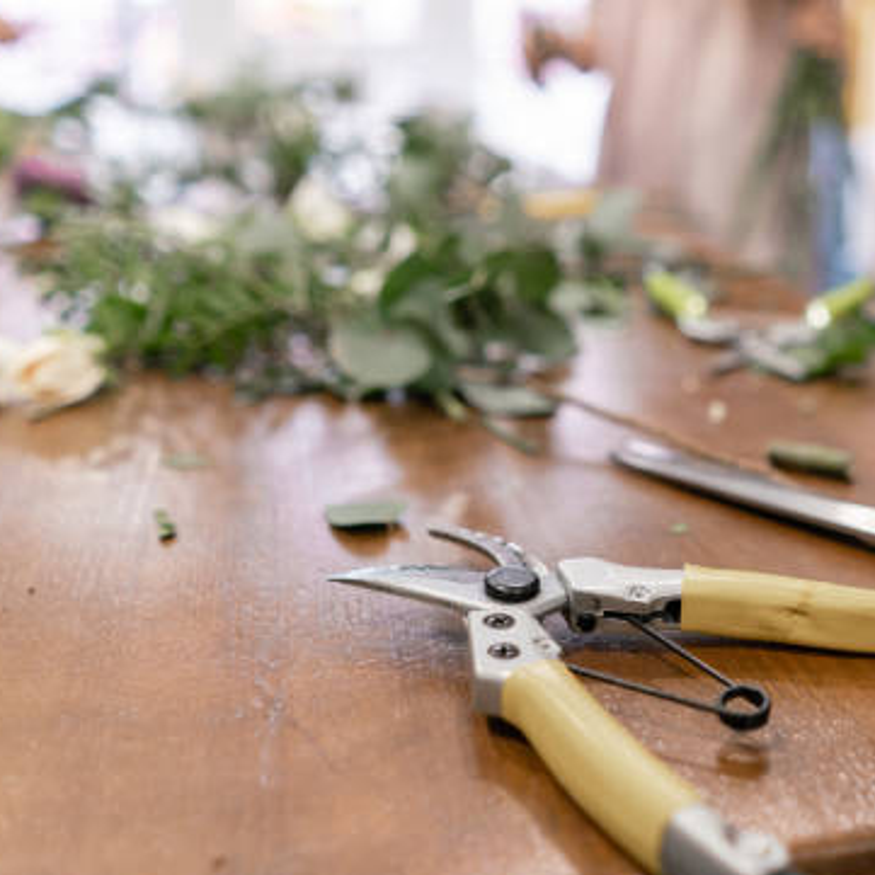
The range from the camera to the metal spring on shears at pixel (725, 708) is 396 millimeters.
The metal spring on shears at pixel (725, 708) and the metal scissor blade at pixel (835, 512) are 145 millimeters apart.
Comparing how far the spot at (37, 776) and the small green leaf fragment at pixel (507, 401) are from the camera, the farther is the small green leaf fragment at pixel (507, 401).
Measured point to point, the wooden handle of shears at pixel (796, 612) and the small green leaf fragment at pixel (507, 401) are 258 millimeters apart.
Measured from the camera, the metal scissor blade at pixel (835, 512) is 520 millimeters away.
Measured point to point, the spot at (837, 815) and the spot at (37, 776) are 212 millimeters apart.
The straight-line distance between the spot at (747, 374) and the spot at (149, 813) is 446 millimeters.
